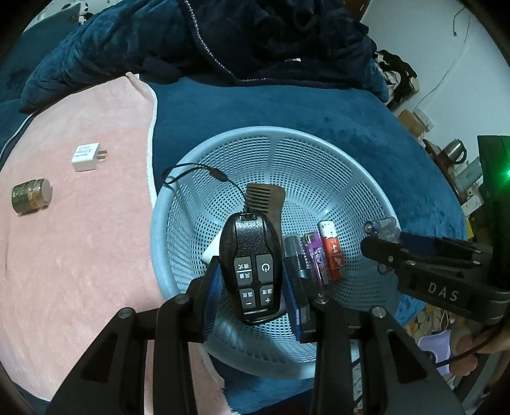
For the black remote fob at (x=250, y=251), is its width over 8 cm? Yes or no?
No

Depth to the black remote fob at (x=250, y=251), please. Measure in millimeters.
106 mm

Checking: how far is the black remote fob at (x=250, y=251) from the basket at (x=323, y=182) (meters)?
0.192 m

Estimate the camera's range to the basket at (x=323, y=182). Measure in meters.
0.259 m

